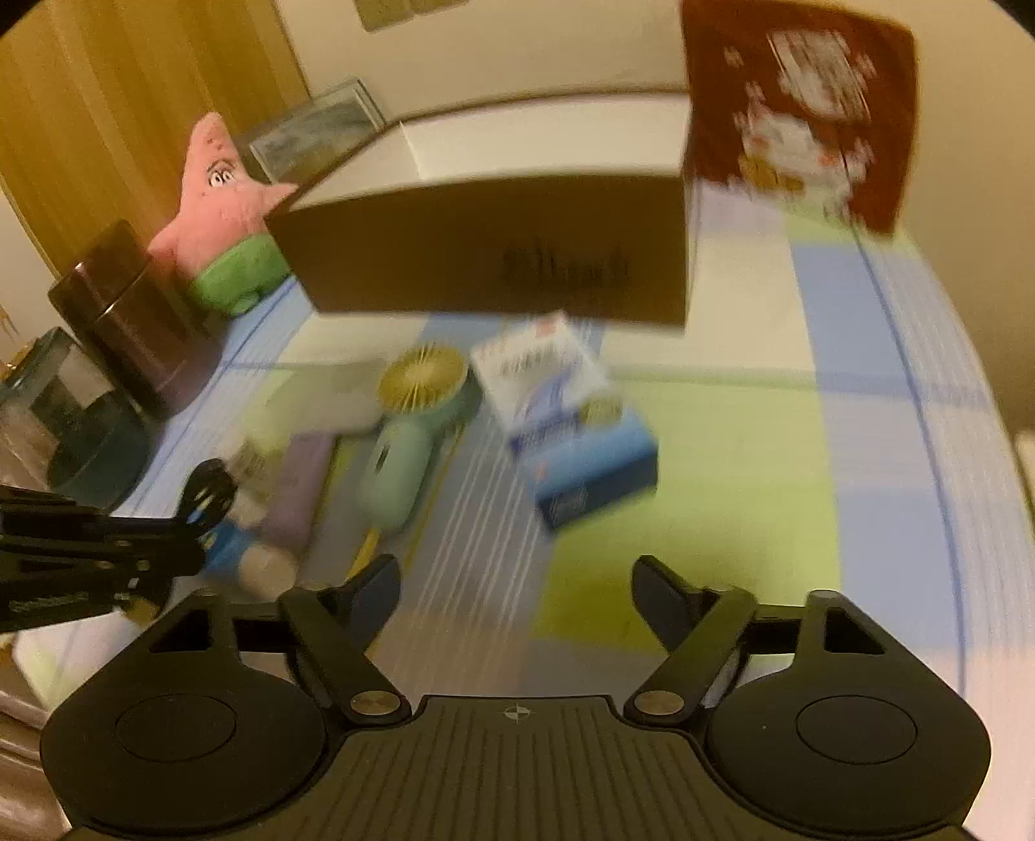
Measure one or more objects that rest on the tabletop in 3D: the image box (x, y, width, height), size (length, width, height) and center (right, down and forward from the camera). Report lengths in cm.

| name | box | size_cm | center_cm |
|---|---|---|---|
| blue and white box | [472, 313, 186, 216] | [11.8, 6.2, 3.8] | [2.2, -0.2, 26.4] |
| green handled brush | [349, 344, 122, 234] | [14.5, 5.8, 3.0] | [-6.0, 1.8, 27.6] |

